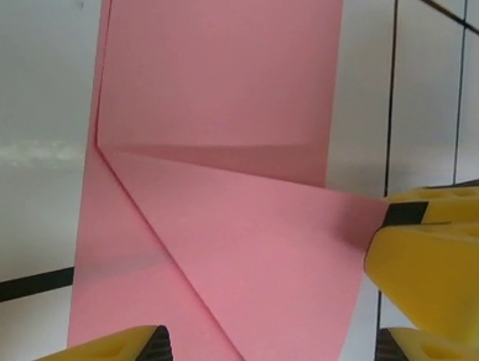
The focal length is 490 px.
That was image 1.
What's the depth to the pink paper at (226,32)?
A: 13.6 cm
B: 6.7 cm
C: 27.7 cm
A
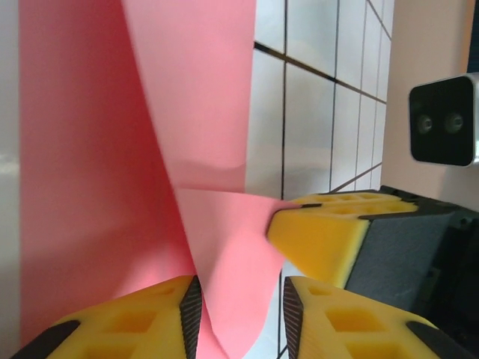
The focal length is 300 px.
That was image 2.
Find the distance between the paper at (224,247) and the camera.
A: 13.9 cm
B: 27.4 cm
A
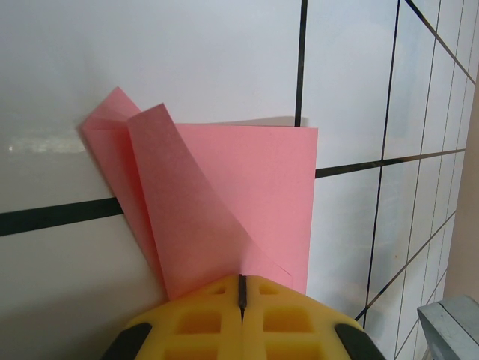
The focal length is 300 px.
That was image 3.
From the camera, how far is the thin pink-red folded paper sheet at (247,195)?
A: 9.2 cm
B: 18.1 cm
A
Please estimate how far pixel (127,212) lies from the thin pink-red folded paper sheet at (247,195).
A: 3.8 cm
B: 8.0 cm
A
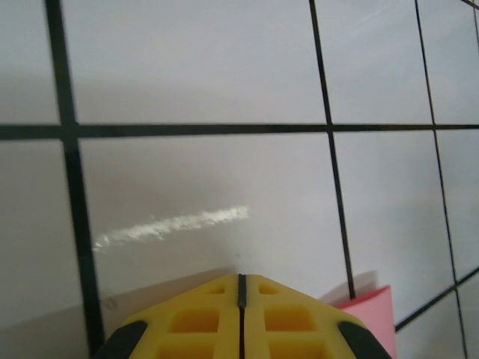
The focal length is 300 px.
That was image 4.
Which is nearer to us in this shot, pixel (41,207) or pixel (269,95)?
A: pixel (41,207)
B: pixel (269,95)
A
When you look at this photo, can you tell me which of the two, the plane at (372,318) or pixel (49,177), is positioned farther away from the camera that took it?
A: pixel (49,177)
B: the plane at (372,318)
B
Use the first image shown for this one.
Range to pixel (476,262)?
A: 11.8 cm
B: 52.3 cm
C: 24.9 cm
A
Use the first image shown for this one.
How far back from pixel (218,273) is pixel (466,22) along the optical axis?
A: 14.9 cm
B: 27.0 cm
A
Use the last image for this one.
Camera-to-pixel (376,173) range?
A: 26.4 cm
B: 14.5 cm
B
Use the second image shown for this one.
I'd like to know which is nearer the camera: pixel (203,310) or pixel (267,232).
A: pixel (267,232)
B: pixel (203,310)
B
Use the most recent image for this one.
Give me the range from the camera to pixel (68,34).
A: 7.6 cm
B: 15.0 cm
A
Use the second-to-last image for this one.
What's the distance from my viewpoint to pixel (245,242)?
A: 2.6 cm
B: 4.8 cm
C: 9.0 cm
C
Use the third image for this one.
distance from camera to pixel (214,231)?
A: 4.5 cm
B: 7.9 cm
B
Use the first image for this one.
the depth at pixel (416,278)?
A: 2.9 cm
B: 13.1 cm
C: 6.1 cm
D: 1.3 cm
B
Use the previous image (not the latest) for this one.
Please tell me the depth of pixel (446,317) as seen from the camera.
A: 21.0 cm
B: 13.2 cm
B
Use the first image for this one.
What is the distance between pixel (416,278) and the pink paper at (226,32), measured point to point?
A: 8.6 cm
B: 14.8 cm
A
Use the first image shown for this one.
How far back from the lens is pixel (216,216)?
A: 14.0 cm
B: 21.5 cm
A
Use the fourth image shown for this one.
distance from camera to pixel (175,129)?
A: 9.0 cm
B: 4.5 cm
A
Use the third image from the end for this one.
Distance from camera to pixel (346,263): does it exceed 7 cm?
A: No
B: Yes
B
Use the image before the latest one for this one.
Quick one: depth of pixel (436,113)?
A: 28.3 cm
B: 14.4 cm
A
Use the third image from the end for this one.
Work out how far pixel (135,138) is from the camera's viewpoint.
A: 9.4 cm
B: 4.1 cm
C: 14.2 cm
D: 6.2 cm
A
